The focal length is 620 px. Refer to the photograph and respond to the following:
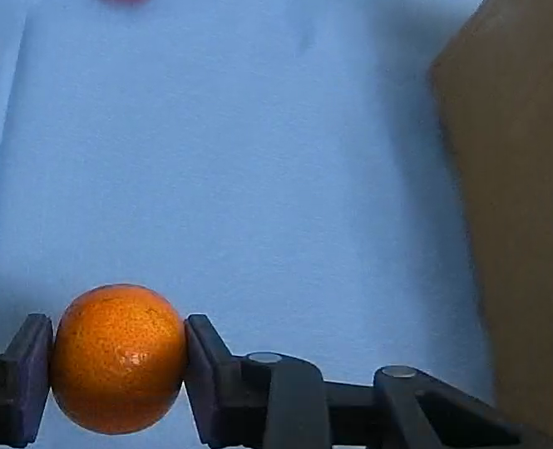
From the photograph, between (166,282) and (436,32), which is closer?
(166,282)

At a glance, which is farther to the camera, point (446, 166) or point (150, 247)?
point (446, 166)

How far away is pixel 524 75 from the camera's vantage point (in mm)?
312

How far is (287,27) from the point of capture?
0.356 metres

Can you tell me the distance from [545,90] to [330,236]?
0.137 meters

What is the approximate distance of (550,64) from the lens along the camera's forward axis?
293 mm

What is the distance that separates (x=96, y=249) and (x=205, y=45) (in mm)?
137

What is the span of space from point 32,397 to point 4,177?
16.8cm

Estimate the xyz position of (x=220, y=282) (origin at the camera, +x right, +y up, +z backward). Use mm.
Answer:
(-24, -25, -265)

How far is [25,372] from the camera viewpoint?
0.336 ft

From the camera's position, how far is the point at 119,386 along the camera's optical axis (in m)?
0.129

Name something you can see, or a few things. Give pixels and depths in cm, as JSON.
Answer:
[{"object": "blue cloth", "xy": [221, 156], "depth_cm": 29.5}]

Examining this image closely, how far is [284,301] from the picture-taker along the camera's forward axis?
27.3 centimetres

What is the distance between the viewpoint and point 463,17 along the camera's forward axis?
0.442m

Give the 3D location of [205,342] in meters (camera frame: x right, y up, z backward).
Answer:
(-0.014, -0.025, -0.129)

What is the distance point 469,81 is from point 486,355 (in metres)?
0.158

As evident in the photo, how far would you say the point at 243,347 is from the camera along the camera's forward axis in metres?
0.255

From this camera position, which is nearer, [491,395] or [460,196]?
[491,395]
